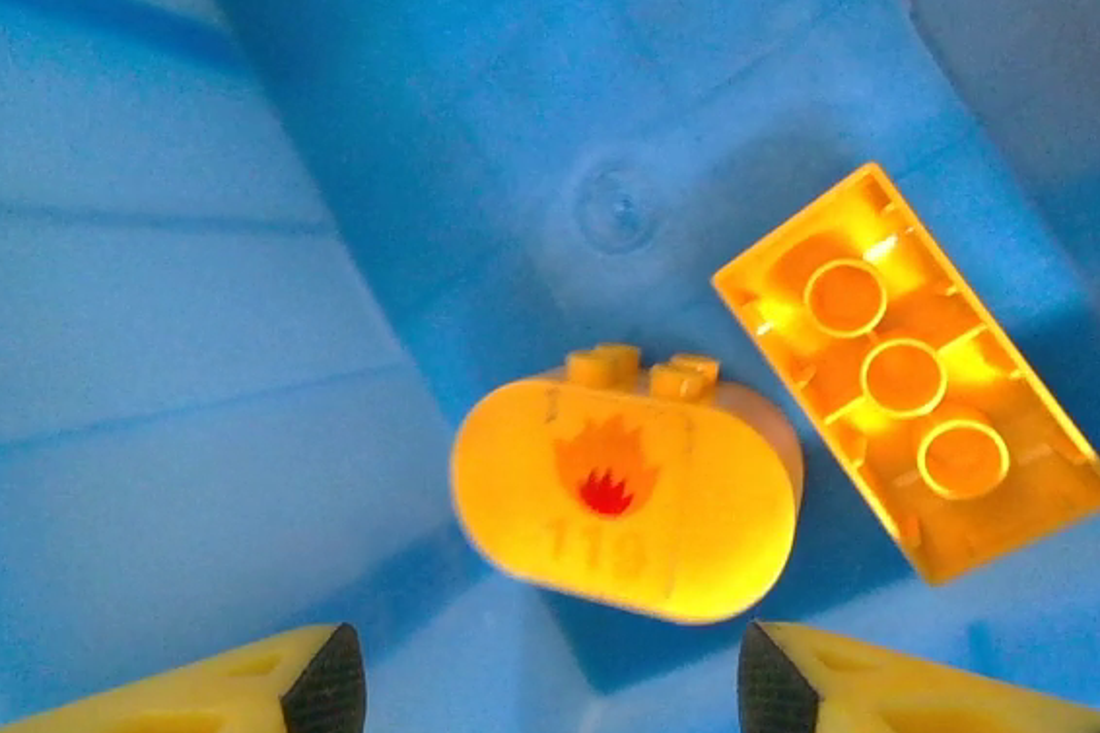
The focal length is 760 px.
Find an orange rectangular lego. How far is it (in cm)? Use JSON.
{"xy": [908, 382], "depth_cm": 12.2}
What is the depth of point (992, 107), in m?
0.134
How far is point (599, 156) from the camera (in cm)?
16.0
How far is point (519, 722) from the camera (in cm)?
15.1
